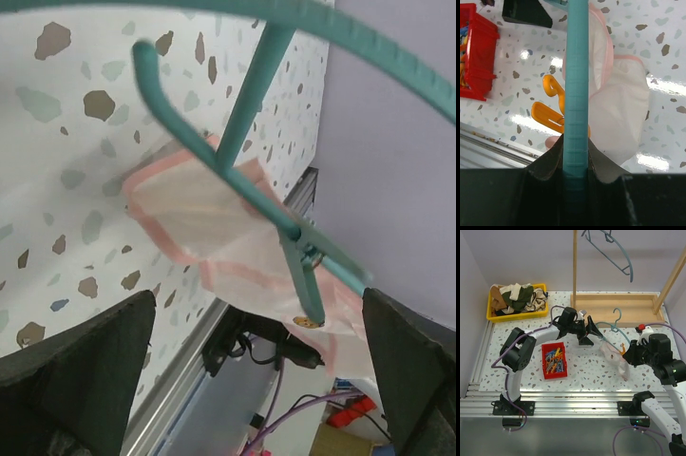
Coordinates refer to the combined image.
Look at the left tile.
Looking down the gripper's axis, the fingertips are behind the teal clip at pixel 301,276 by 1.0 centimetres.
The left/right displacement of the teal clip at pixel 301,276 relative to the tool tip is 1.8 centimetres right.
